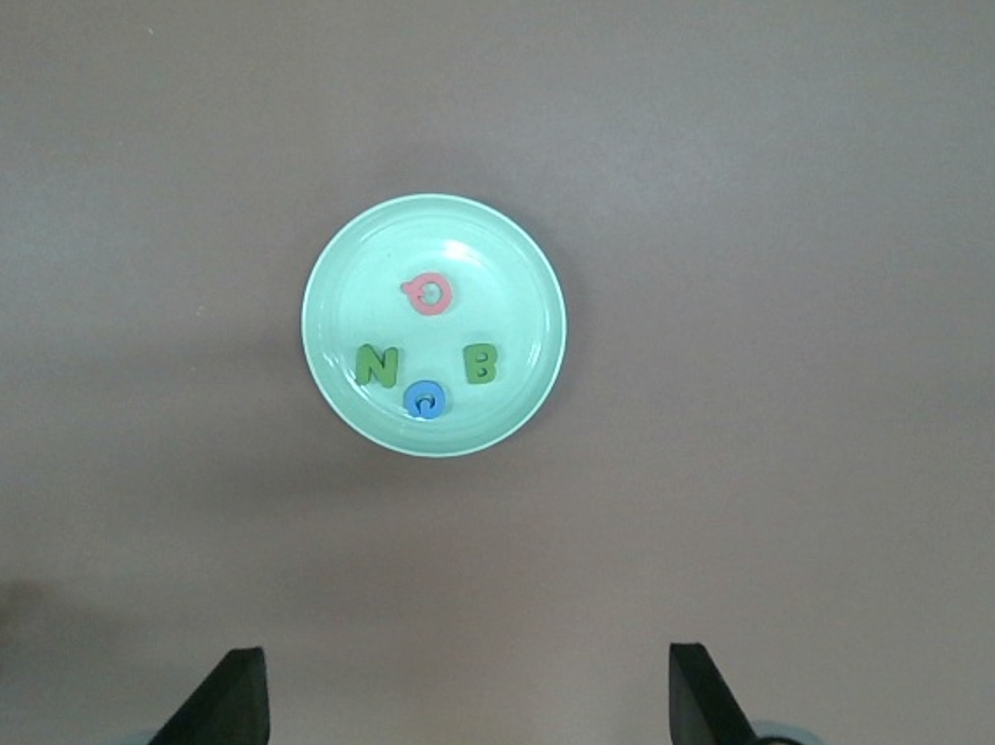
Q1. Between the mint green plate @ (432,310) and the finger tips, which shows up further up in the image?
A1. The mint green plate @ (432,310) is further up in the image.

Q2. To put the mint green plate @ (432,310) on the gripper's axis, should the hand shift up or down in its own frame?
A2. Move the gripper up.

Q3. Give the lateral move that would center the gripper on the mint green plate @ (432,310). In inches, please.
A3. Around 1.9in to the left.

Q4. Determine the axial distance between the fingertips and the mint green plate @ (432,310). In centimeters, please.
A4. Approx. 37.8cm.

